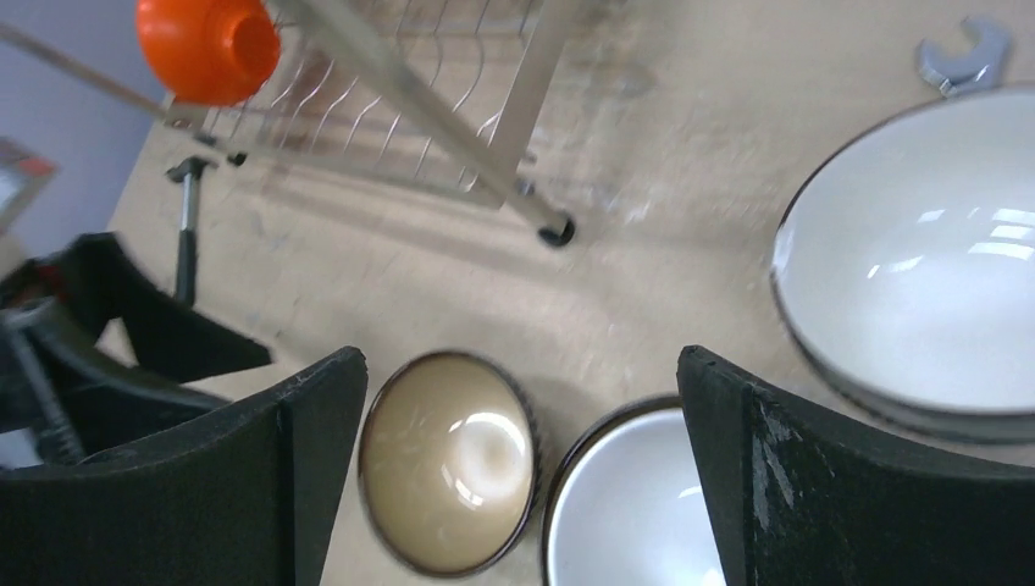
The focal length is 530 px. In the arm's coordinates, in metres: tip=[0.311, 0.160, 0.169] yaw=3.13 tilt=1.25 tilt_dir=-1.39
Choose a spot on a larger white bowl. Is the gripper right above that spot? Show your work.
Larger white bowl: pixel (928, 256)
Spot straight below the gripper: (670, 409)
Gap right in the image ≈ 0.112 m
Gap up in the image ≈ 0.037 m
Image right, in the arm's axes = (cos(yaw), sin(yaw)) = (cos(3.13), sin(3.13)) = (-1.000, 0.012)
Image up, in the arm's axes = (-sin(yaw), cos(yaw)) = (-0.012, -1.000)
Move = gap right · image right + gap up · image up = 0.112 · (-1.000, 0.012) + 0.037 · (-0.012, -1.000) = (-0.112, -0.036) m
Target = tip + move = (0.311, 0.160) + (-0.112, -0.036) = (0.199, 0.124) m
Length of the move = √((-0.112)² + (-0.036)²) = 0.118 m
Lined up (within 0.02 m)? 0.118 ≥ 0.02, so no
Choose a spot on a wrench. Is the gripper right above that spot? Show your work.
Wrench: pixel (990, 55)
Spot straight below the gripper: (670, 409)
Gap right in the image ≈ 0.164 m
Gap up in the image ≈ 0.153 m
Image right, in the arm's axes = (cos(yaw), sin(yaw)) = (cos(3.13), sin(3.13)) = (-1.000, 0.012)
Image up, in the arm's axes = (-sin(yaw), cos(yaw)) = (-0.012, -1.000)
Move = gap right · image right + gap up · image up = 0.164 · (-1.000, 0.012) + 0.153 · (-0.012, -1.000) = (-0.166, -0.151) m
Target = tip + move = (0.311, 0.160) + (-0.166, -0.151) = (0.145, 0.009) m
Length of the move = √((-0.166)² + (-0.151)²) = 0.224 m
Lined up (within 0.02 m)? 0.224 ≥ 0.02, so no
